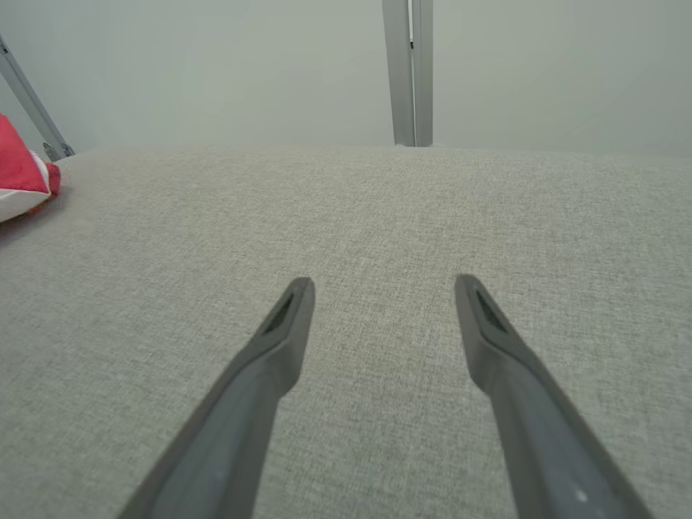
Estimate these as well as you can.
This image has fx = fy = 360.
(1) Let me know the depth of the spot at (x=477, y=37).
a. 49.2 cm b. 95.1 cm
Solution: a.
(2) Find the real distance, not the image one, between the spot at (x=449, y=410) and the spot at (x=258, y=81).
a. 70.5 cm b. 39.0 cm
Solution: a.
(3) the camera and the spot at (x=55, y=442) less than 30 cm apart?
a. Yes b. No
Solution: a.
